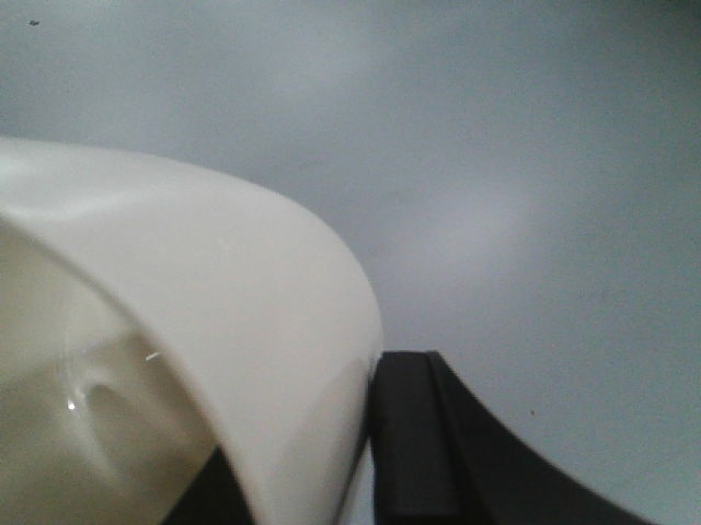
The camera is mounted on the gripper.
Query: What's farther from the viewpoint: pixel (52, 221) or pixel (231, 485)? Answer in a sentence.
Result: Comparing pixel (52, 221) with pixel (231, 485), the object at greater depth is pixel (52, 221).
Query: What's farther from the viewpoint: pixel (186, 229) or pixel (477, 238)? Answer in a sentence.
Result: Comparing pixel (186, 229) with pixel (477, 238), the object at greater depth is pixel (477, 238).
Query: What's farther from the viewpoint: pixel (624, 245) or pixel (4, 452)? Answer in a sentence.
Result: Comparing pixel (624, 245) with pixel (4, 452), the object at greater depth is pixel (624, 245).
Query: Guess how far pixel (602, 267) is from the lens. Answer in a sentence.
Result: The camera is separated from pixel (602, 267) by 1284 millimetres.
